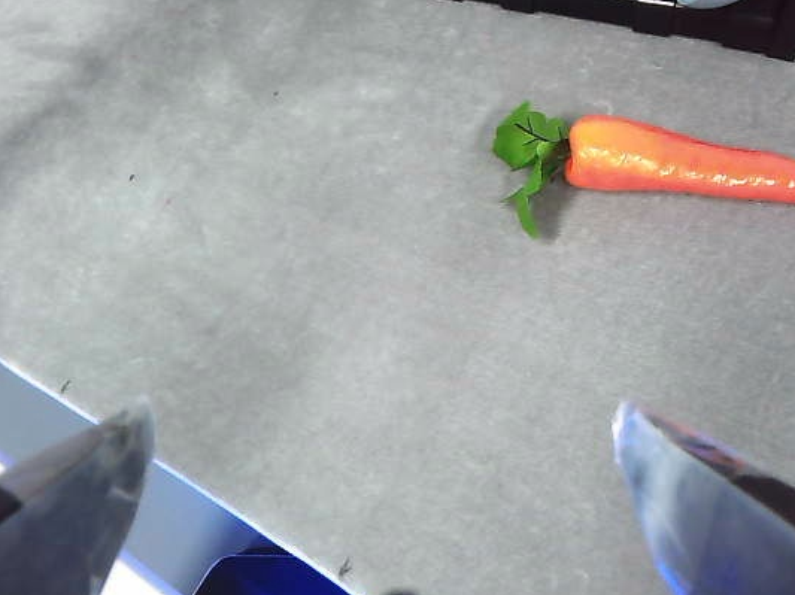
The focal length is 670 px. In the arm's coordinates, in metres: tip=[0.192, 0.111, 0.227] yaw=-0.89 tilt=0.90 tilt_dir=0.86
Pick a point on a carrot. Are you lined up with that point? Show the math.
Carrot: pixel (609, 152)
Where the gripper would land, going straight down: (486, 565)
Offset right in the image ≈ 0.083 m
Offset up in the image ≈ 0.198 m
Image right, in the arm's axes = (cos(yaw), sin(yaw)) = (cos(-0.89), sin(-0.89)) = (0.629, -0.777)
Image up, in the arm's axes = (-sin(yaw), cos(yaw)) = (0.777, 0.629)
Move = offset right × image right + offset up × image up = 0.083 × (0.629, -0.777) + 0.198 × (0.777, 0.629) = (0.206, 0.060) m
New position = tip + move = (0.192, 0.111) + (0.206, 0.060) = (0.398, 0.171) m
Distance to move = √(0.206² + 0.060²) = 0.215 m
Lined up (within 0.02 m)? 0.215 ≥ 0.02, so no
